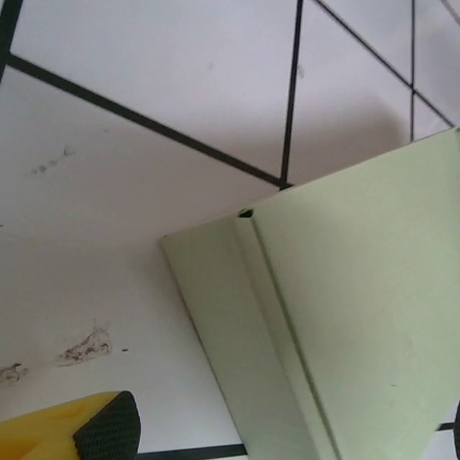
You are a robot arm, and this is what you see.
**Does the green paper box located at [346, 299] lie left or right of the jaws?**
Right for the green paper box located at [346, 299].

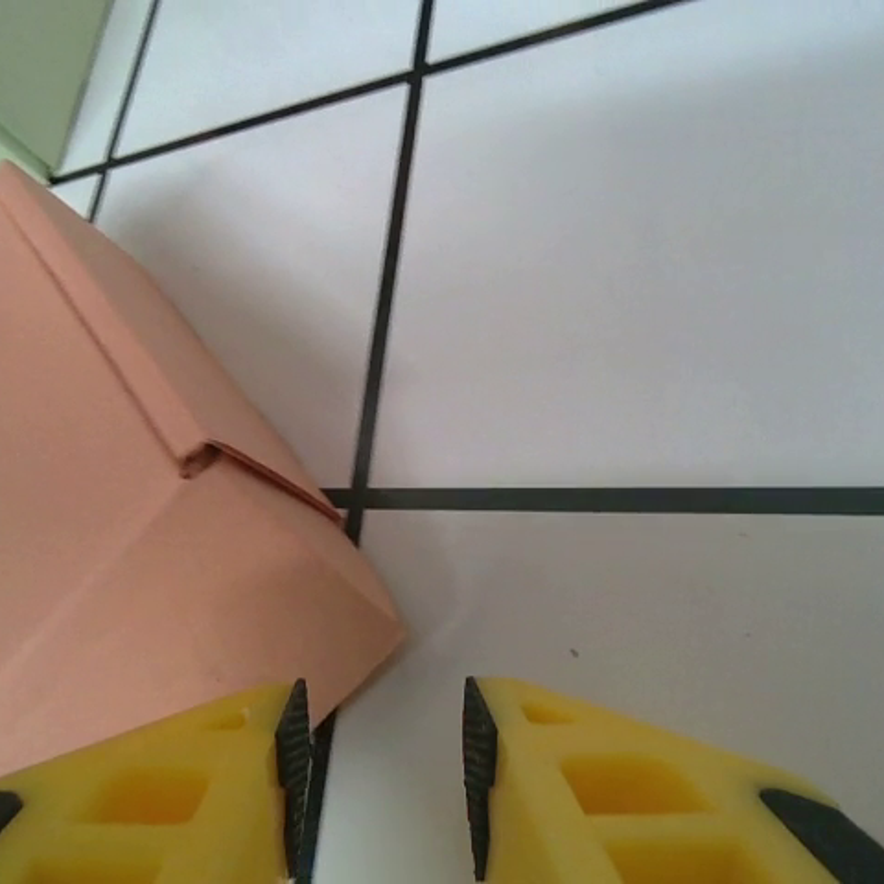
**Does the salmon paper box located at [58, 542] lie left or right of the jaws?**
Left for the salmon paper box located at [58, 542].

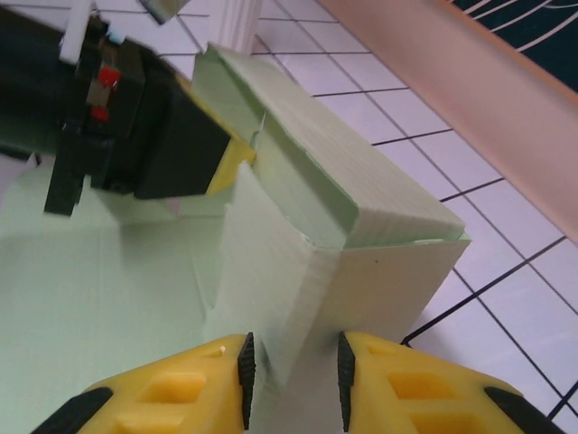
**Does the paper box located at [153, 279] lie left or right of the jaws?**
Left for the paper box located at [153, 279].

